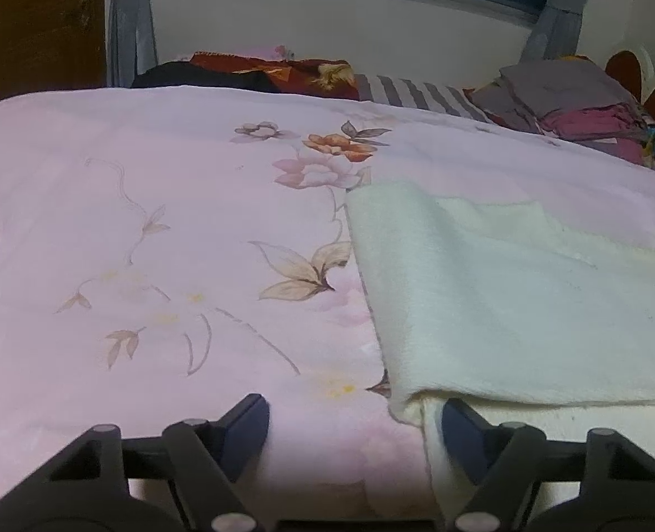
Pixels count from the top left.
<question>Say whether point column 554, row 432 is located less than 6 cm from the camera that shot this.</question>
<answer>no</answer>
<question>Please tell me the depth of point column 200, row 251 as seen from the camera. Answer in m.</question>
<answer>0.211 m</answer>
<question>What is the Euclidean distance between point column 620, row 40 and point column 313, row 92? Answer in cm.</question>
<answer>165.9 cm</answer>
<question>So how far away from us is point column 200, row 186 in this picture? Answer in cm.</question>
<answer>25.9 cm</answer>
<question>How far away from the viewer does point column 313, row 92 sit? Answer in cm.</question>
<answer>107.5 cm</answer>
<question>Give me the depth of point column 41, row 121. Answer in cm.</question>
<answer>34.9 cm</answer>
